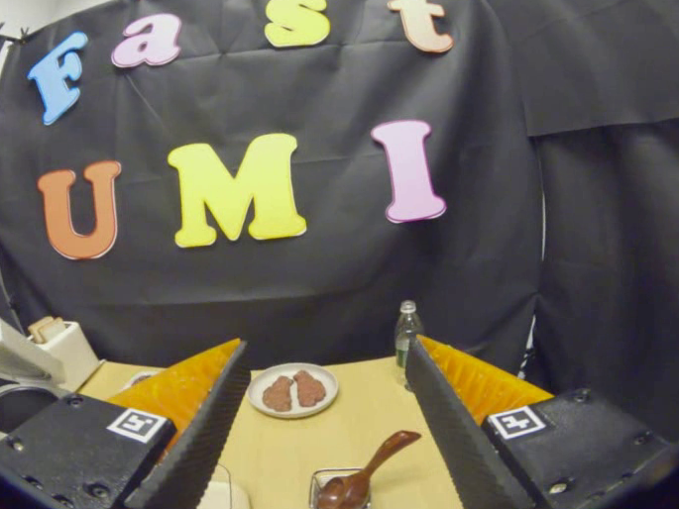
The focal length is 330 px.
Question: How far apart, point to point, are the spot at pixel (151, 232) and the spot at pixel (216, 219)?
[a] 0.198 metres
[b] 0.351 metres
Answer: a

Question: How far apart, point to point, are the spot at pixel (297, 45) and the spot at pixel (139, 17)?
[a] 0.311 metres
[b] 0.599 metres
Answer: b

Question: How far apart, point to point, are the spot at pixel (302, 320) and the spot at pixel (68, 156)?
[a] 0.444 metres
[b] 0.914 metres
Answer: b

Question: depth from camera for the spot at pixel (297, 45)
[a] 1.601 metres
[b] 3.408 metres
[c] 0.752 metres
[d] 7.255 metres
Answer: c

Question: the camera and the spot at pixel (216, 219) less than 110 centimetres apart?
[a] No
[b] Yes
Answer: b

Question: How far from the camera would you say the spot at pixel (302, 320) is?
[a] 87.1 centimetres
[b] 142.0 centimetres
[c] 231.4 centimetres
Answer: a

